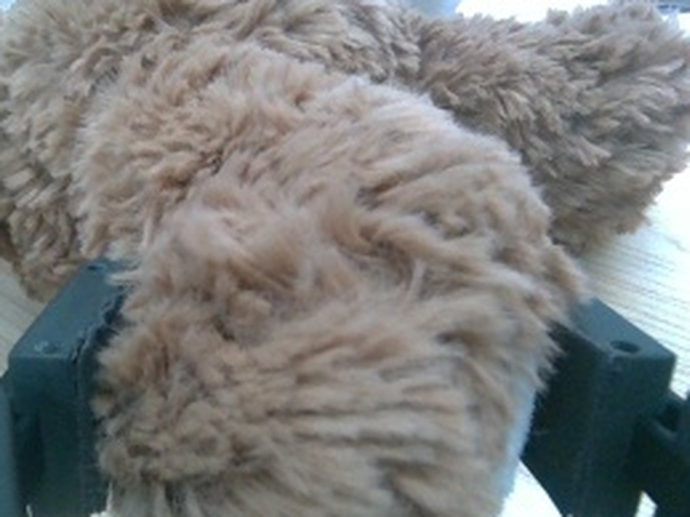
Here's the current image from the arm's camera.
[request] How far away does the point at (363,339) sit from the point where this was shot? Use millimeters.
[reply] 66 mm.
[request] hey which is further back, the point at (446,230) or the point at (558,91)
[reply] The point at (558,91).
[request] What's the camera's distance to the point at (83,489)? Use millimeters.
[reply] 64 mm.
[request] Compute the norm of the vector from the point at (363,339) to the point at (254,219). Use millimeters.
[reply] 20 mm.
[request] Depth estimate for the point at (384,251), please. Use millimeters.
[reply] 71 mm.
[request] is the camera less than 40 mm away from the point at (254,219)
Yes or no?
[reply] No.
